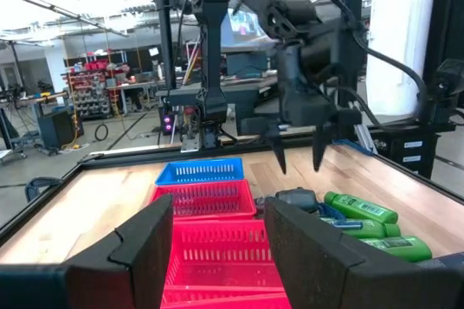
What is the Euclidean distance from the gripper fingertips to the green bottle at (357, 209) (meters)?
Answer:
0.385 m
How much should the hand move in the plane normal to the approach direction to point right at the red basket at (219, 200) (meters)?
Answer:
0.036 m right; 0.195 m down
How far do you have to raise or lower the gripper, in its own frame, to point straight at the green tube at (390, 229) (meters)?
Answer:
0.162 m down
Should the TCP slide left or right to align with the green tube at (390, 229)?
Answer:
Right
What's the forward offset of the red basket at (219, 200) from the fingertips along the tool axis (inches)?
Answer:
14.4 in
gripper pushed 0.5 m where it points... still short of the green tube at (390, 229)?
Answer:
No
